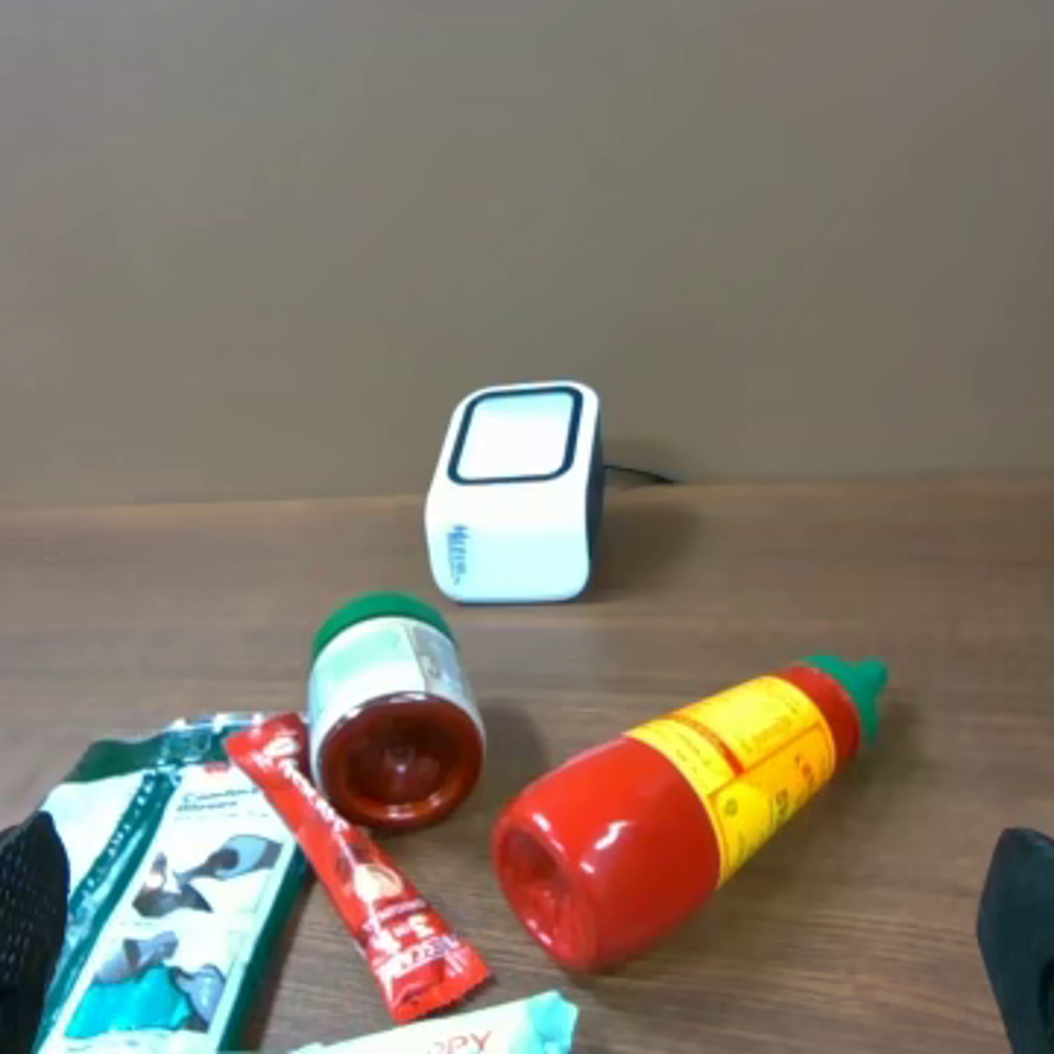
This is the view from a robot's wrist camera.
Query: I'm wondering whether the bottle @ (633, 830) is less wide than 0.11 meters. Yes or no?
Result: Yes.
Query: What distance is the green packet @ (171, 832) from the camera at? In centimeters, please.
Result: Approx. 36.7 centimeters.
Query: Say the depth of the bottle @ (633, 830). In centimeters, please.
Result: Approx. 27.7 centimeters.
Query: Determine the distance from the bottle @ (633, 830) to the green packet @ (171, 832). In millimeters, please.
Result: Approx. 194 millimeters.
